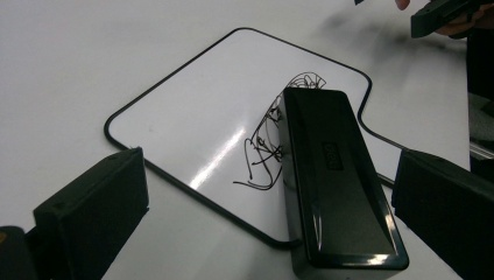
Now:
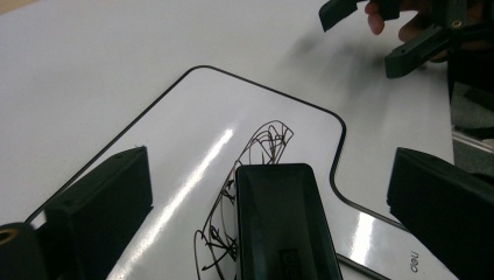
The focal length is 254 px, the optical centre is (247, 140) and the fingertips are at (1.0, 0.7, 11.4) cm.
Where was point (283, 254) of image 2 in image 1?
[324, 145]
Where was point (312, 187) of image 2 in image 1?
[347, 106]
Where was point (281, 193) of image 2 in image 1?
[321, 107]
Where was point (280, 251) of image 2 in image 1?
[322, 142]
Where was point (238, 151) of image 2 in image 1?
[279, 89]
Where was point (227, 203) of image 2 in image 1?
[271, 123]
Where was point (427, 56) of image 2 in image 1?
[448, 16]
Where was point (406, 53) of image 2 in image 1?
[430, 11]
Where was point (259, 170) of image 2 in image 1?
[303, 91]
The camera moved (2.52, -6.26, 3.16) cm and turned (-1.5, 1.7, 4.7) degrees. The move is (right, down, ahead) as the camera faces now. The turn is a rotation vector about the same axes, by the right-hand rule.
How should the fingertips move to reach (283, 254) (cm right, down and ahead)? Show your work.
Match in image 1: (324, 145)
Lens distortion: small
Without the rotation = (324, 145) rotated by (1.5, -1.7, -4.7) degrees = (316, 132)
Shift in y = 132 − 254 = -122 px
Pixels from centre = 132 − 140 = -8 px
Depth = (focal length × move down − pixels from centre × move ahead) / shift = (254 × (-6.26) − (-8) × 3.16) / (-122) = (-1590.04 − (-25.28)) / (-122) = -1564.76 / (-122) = 12.8 cm
Right of the camera = (x − centre x) × depth / focal length = (283 − 247) × 12.8 / 254 = 1.8 cm
Down from the camera = (y − centre y) × depth / focal length = (254 − 140) × 12.8 / 254 = 5.7 cm
Offset = (right, down, depth) − fingertips = (1.8, 5.7, 12.8) − (1.0, 0.7, 11.4) = (0.8, 5.0, 1.4) cm
Between the fingers? no
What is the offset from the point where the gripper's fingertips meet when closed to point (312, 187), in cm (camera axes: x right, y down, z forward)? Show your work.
Match in image 1: (347, 106)
Lens distortion: small
Without the rotation = (347, 106) rotated by (1.5, -1.7, -4.7) degrees = (335, 92)
Shift in y = 92 − 187 = -95 px
Pixels from centre = 92 − 140 = -48 px
Depth = (focal length × move down − pixels from centre × move ahead) / shift = (254 × (-6.26) − (-48) × 3.16) / (-95) = (-1590.04 − (-151.68)) / (-95) = -1438.36 / (-95) = 15.1 cm
Right of the camera = (x − centre x) × depth / focal length = (312 − 247) × 15.1 / 254 = 3.9 cm
Down from the camera = (y − centre y) × depth / focal length = (187 − 140) × 15.1 / 254 = 2.8 cm
Offset = (right, down, depth) − fingertips = (3.9, 2.8, 15.1) − (1.0, 0.7, 11.4) = (2.9, 2.1, 3.7) cm
Between the fingers? no
